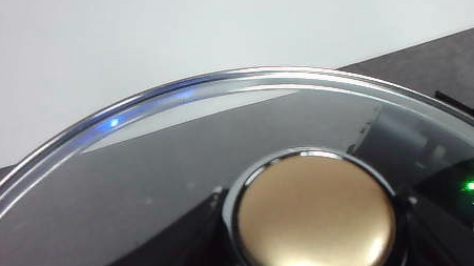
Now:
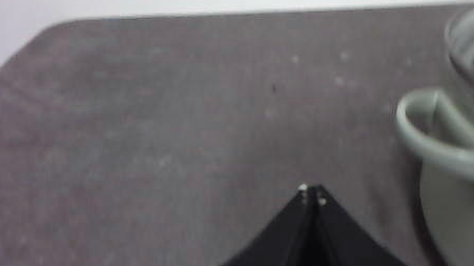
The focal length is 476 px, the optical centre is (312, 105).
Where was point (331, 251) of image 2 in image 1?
on the gripper
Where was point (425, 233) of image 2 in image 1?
out of view
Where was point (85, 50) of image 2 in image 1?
out of view
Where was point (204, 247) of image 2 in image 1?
out of view
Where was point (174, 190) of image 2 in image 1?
out of view
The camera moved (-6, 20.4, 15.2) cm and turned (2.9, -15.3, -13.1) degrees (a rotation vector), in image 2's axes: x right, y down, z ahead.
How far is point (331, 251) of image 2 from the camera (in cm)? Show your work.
Same point in image 1: it moves with the camera, so can't triangulate
Estimated depth ≈ 9.3 cm
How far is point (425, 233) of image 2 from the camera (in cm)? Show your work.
Same point in image 1: out of view, so can't triangulate
Estimated depth ≈ 34.0 cm
